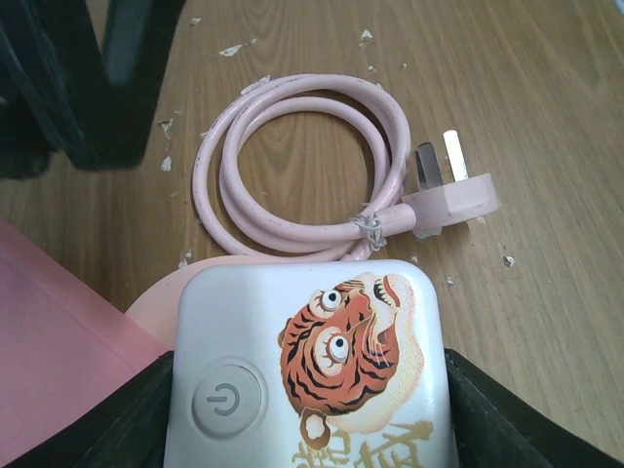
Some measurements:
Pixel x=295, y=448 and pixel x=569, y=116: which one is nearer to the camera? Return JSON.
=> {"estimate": "pixel x=295, y=448"}
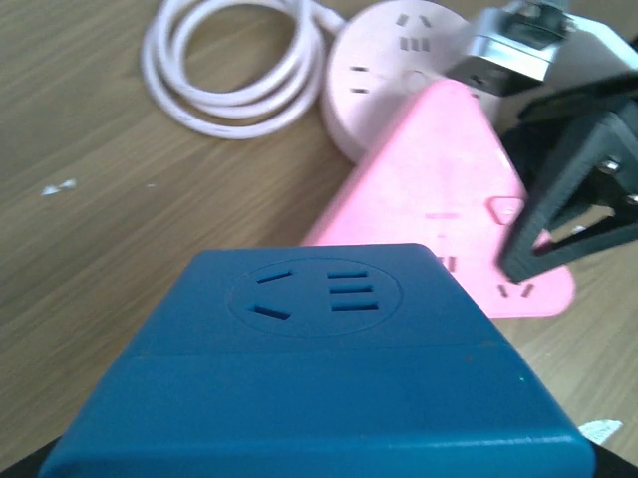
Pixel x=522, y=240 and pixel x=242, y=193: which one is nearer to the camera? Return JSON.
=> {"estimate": "pixel x=522, y=240"}
